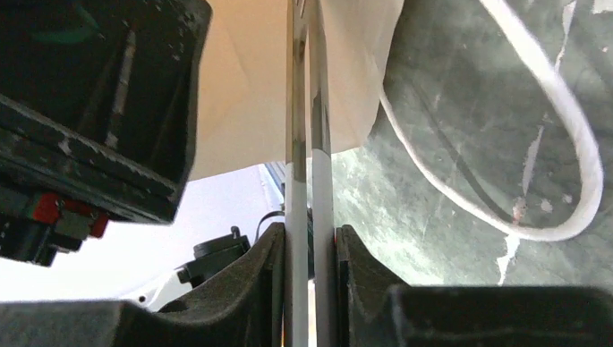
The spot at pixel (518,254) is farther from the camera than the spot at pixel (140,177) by 3.3 centimetres.
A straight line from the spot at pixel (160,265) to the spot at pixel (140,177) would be 68.4 centimetres long.
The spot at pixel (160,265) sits 72.5 centimetres from the camera.
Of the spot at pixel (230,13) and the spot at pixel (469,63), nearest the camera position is the spot at pixel (469,63).
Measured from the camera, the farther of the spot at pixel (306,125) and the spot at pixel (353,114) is the spot at pixel (353,114).
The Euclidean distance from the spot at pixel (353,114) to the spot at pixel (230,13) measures 7.8 centimetres.
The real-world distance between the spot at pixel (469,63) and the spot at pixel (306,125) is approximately 6.0 centimetres.
